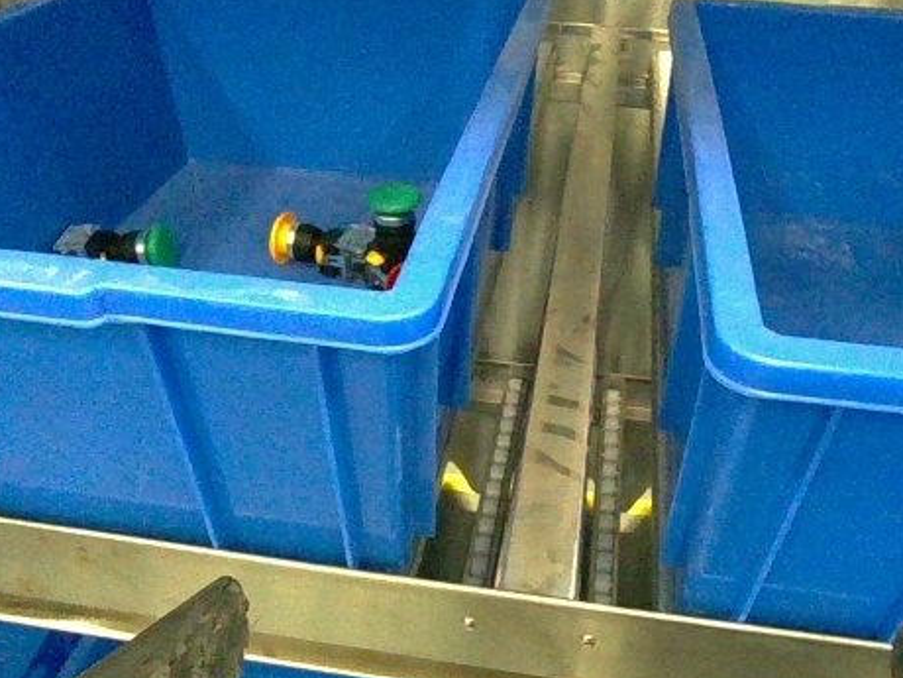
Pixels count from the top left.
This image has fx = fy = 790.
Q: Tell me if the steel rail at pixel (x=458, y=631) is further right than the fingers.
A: No
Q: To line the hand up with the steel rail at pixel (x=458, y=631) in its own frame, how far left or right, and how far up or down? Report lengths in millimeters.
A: Left: 25 millimeters; down: 182 millimeters
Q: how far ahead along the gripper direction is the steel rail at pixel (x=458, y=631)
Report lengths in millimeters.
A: About 187 millimeters
